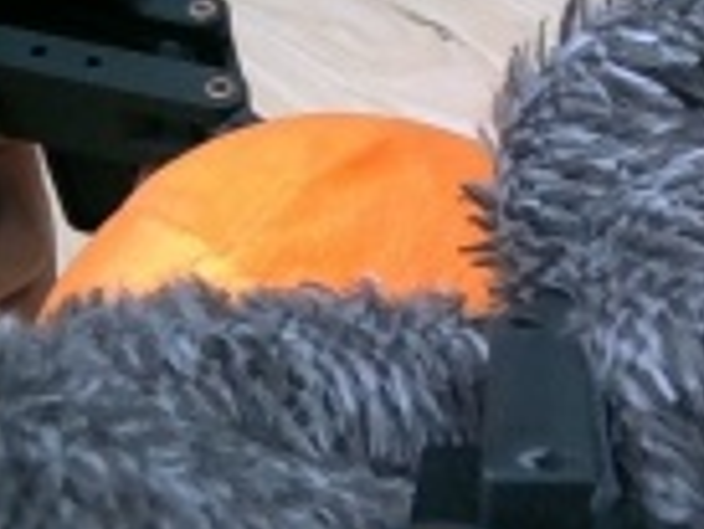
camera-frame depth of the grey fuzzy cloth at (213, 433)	9.8cm
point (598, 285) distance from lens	9.1cm
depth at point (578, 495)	7.2cm
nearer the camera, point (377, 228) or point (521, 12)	Point (377, 228)
